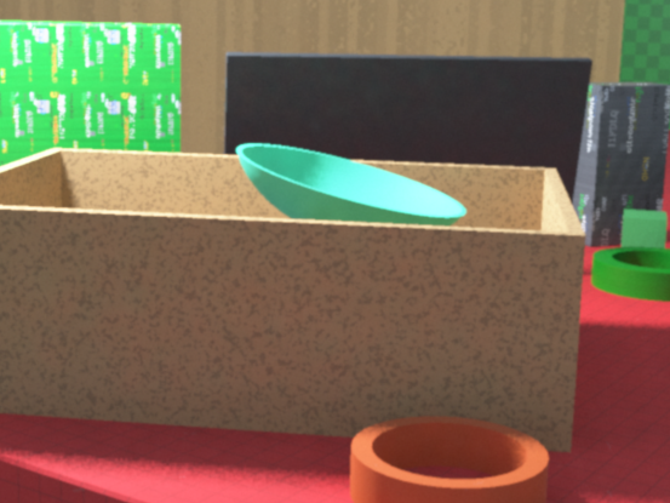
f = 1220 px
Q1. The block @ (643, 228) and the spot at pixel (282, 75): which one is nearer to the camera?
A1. That's the spot at pixel (282, 75).

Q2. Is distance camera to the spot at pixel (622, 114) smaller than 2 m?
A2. yep

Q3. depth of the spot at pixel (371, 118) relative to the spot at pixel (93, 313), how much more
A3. That's about 0.324 m.

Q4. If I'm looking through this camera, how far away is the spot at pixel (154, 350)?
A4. Somewhere near 0.680 m.

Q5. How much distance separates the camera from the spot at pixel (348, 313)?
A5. 0.663 m or so.

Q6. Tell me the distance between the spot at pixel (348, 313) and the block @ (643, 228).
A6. Around 0.556 m, point to point.

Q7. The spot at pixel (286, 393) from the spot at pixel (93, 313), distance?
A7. Somewhere around 0.117 m.

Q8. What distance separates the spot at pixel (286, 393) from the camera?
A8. Roughly 0.676 m.

